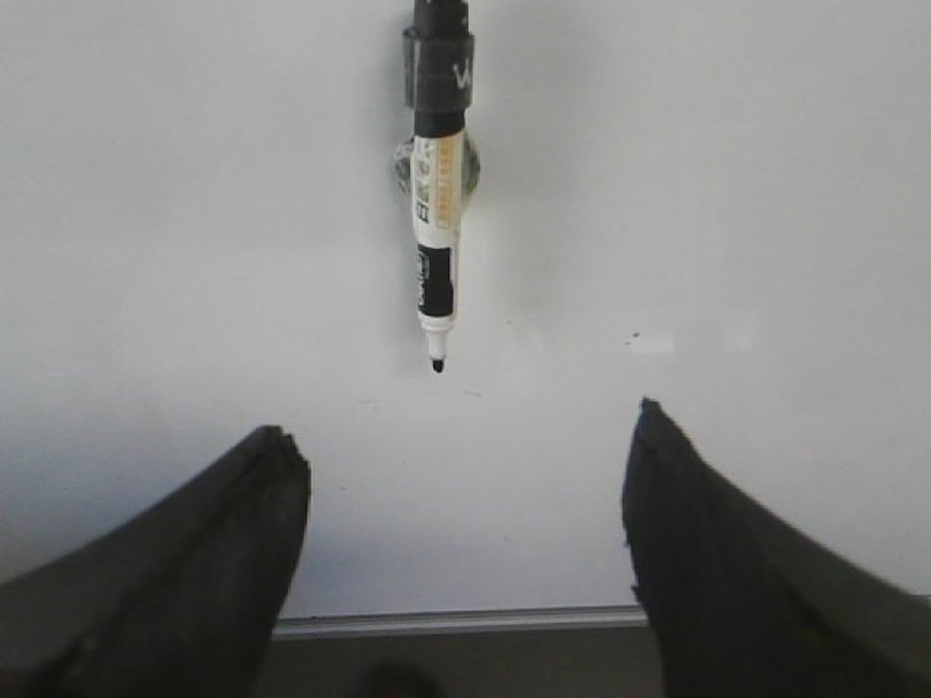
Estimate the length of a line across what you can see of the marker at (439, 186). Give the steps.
Physical span ≈ 2.3 cm
Edges: (409, 187), (473, 185)
Span in the image = √((473 - 409)² + (187 - 185)²) = 64 px
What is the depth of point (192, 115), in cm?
24.7
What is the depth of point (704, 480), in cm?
9.9
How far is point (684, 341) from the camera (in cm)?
30.7
